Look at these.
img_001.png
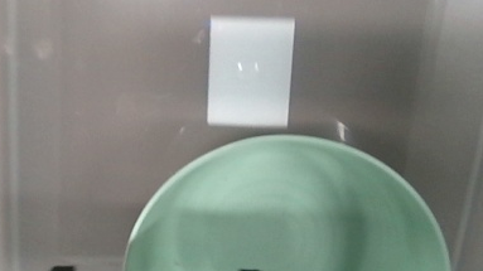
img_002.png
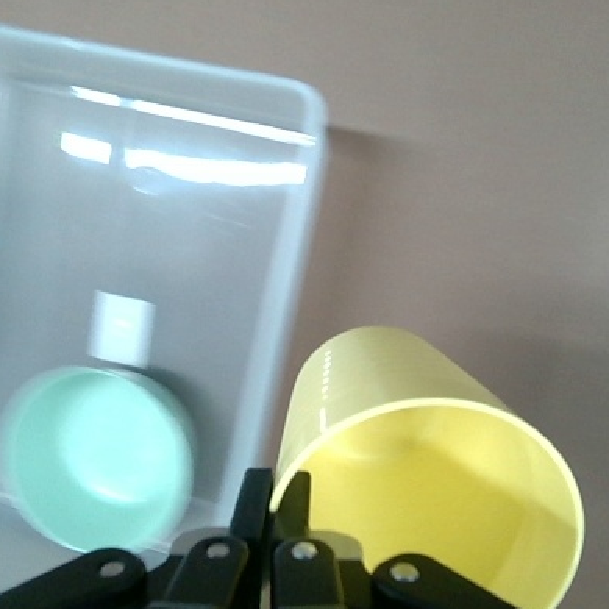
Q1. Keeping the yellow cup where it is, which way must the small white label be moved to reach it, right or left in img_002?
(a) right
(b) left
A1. (a)

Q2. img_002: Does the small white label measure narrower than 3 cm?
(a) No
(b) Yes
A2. (a)

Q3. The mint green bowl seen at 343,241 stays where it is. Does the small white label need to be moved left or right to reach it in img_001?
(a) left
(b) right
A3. (b)

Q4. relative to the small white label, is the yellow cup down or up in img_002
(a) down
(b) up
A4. (a)

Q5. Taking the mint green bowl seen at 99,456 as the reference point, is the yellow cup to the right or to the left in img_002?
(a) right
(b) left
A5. (a)

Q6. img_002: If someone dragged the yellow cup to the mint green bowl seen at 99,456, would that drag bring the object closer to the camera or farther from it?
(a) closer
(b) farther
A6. (b)

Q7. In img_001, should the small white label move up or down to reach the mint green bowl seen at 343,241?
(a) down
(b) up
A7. (a)

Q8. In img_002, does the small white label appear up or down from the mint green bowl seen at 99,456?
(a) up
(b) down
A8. (a)

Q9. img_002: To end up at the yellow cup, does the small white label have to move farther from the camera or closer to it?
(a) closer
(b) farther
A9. (a)

